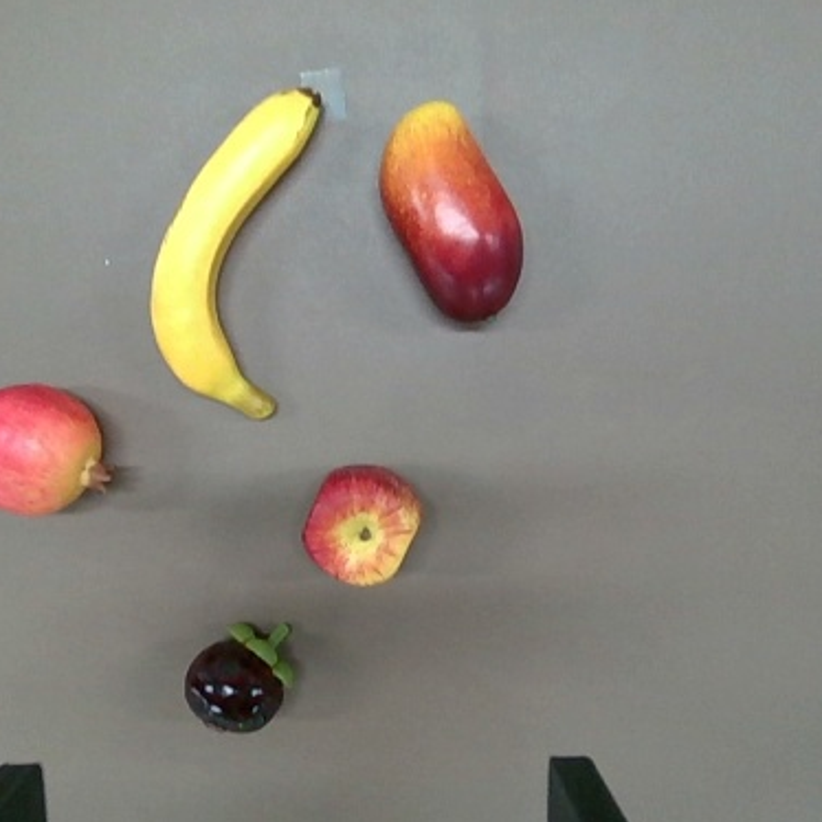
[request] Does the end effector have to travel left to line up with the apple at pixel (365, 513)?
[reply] No.
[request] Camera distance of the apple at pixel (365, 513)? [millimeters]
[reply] 485 mm.
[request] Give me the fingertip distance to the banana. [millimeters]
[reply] 386 mm away.
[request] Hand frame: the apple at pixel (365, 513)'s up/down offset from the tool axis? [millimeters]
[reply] I'd say 3 mm up.
